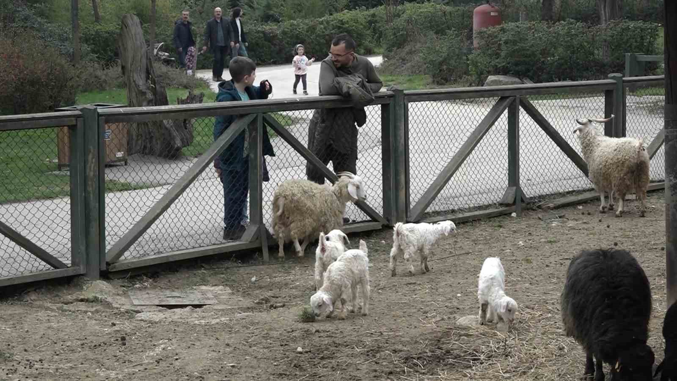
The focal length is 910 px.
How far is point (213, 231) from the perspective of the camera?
8750 millimetres

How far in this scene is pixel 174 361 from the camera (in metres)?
5.43

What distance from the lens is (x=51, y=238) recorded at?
28.2 feet

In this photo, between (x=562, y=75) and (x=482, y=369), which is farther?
(x=562, y=75)

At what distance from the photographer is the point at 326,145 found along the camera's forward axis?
905 cm

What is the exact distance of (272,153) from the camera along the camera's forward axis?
8.45 m

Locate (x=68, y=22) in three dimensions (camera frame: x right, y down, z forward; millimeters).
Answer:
(-10314, -6415, 34875)

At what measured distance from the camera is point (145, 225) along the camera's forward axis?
7.56 m

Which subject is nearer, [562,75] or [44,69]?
[44,69]

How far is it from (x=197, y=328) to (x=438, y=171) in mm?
6183

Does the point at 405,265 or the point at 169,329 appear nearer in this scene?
the point at 169,329

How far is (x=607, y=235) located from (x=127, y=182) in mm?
5680

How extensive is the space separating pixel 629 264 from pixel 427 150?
8310 millimetres

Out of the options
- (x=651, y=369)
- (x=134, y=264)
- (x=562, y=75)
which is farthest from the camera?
(x=562, y=75)

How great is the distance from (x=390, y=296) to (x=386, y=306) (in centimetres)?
35

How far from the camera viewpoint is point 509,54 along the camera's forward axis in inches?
968

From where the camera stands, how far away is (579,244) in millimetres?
8617

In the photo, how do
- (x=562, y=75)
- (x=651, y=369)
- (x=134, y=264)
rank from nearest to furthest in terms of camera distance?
(x=651, y=369), (x=134, y=264), (x=562, y=75)

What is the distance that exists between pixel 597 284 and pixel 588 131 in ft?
19.1

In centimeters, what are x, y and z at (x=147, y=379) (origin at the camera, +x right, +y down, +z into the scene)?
(-108, 106, 513)

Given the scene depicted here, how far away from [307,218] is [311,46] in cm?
2939

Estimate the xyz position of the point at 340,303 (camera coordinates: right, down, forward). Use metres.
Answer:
(0.01, 0.79, 6.41)

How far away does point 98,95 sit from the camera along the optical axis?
22.2m
